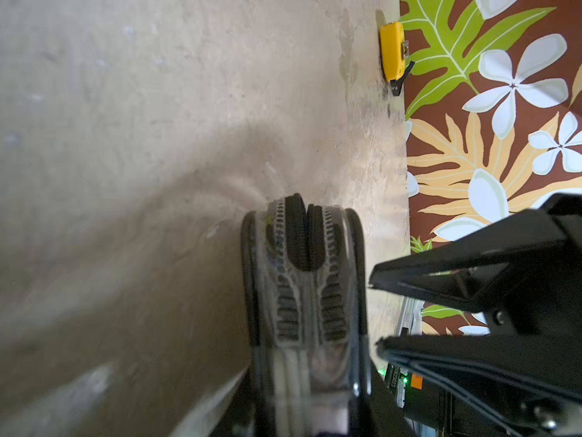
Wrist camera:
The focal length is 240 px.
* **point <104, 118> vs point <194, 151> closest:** point <104, 118>
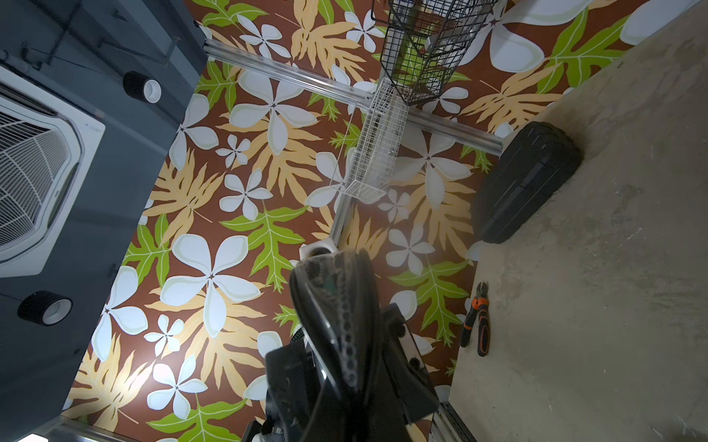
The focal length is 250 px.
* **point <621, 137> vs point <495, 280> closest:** point <621, 137>
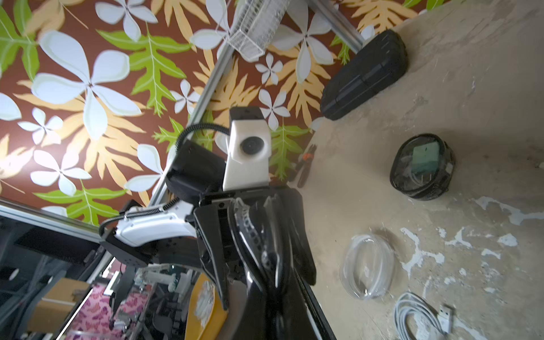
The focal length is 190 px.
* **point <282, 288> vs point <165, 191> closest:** point <282, 288>
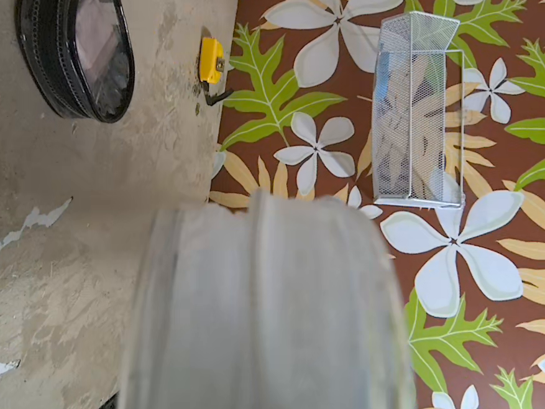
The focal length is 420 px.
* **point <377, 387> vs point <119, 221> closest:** point <377, 387>
